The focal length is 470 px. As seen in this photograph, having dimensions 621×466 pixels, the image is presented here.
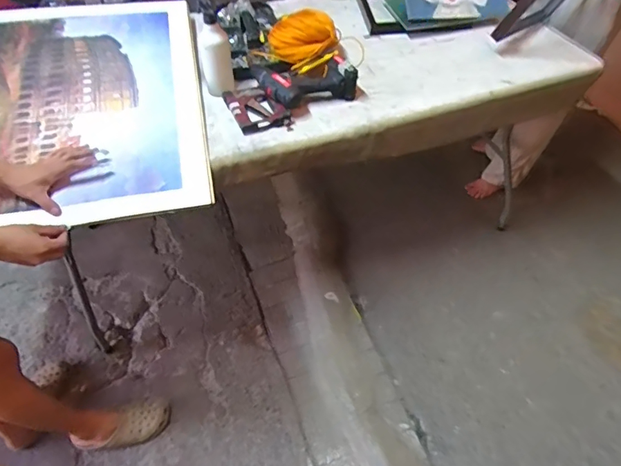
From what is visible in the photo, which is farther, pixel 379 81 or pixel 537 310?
pixel 537 310

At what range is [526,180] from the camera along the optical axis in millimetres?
2162

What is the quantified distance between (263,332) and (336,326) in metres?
0.25

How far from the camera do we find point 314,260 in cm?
179.9

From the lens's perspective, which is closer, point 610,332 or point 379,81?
point 379,81

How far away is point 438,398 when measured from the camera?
149.9 centimetres

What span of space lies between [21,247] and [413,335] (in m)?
1.24

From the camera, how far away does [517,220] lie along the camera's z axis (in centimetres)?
197.3

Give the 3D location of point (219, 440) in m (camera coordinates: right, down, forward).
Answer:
(-0.264, 0.604, 1.380)

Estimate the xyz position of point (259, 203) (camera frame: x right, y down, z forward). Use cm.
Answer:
(-20.9, -12.1, 195.5)

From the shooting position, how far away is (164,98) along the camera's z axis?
1.09 meters

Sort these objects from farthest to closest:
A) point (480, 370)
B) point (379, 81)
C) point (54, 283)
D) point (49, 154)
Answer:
point (54, 283) > point (480, 370) > point (379, 81) > point (49, 154)

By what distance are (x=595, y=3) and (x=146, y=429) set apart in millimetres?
1852

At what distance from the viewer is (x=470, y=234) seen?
193.0cm

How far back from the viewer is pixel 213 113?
118.0cm

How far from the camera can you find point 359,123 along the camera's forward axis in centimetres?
115.2

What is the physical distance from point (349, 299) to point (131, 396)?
2.563ft

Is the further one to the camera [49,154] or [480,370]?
[480,370]

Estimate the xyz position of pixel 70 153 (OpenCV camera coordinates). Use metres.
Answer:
(-0.497, -0.164, 0.983)

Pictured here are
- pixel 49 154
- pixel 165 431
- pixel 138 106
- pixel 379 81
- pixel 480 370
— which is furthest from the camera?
pixel 480 370

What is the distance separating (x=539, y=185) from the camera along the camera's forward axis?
214.1 cm

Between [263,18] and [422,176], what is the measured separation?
103.0 cm

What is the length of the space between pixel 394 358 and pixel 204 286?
0.73 m
